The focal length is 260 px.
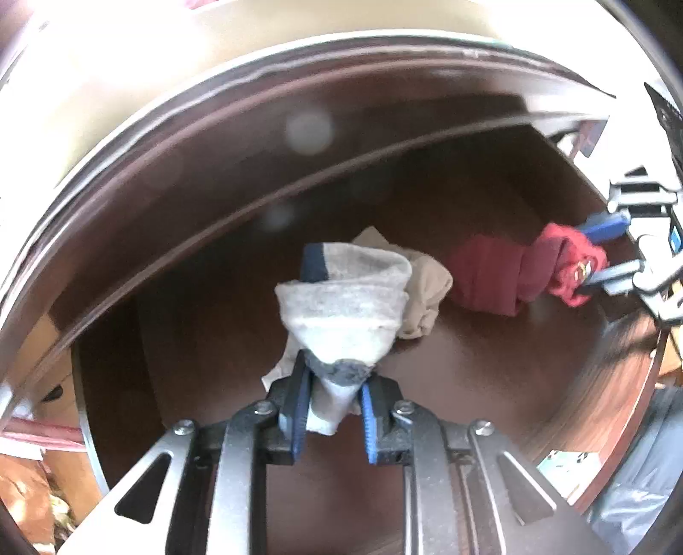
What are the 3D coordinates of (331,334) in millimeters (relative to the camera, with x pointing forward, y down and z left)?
(85, 13, 2)

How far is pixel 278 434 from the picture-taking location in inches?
2.51

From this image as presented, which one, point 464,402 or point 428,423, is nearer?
point 428,423

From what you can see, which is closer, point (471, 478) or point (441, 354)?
point (471, 478)

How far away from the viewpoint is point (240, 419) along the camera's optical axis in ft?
0.215

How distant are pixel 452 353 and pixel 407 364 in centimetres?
3.4

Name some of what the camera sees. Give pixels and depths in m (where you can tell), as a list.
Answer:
- grey sock [342, 308]
- drawer [448, 384]: 0.160 m

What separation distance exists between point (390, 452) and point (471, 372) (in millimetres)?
131

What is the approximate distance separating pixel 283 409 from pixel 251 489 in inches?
1.19

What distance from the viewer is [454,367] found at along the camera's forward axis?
16.5 cm

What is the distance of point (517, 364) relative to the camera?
0.160 m

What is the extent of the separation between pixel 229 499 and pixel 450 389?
0.519 feet

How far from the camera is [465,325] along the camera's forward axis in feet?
0.575

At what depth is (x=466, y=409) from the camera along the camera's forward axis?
0.500ft

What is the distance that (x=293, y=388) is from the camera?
0.270 feet

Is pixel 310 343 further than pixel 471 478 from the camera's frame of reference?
Yes

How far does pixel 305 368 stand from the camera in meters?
0.092

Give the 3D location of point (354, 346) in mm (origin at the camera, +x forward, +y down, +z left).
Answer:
(86, 17, -6)
